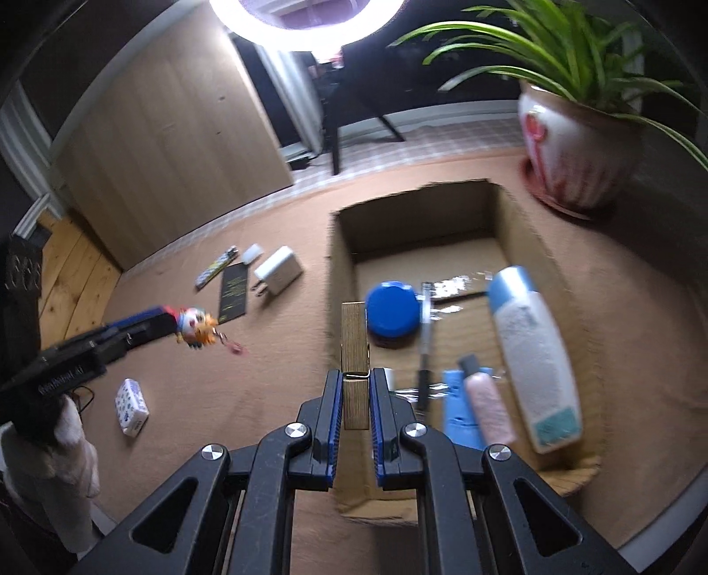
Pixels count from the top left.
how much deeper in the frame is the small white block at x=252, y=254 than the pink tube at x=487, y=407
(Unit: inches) 7.7 inches
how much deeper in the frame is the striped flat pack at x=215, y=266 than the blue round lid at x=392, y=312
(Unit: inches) 5.7 inches
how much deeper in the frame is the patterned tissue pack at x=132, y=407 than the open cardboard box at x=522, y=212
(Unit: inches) 2.8 inches
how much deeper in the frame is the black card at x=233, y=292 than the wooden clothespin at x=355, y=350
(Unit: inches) 8.6 inches
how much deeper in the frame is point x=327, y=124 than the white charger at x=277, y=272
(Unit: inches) 3.0 inches
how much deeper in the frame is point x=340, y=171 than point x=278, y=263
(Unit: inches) 5.3 inches
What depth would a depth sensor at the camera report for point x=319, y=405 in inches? 3.7 inches
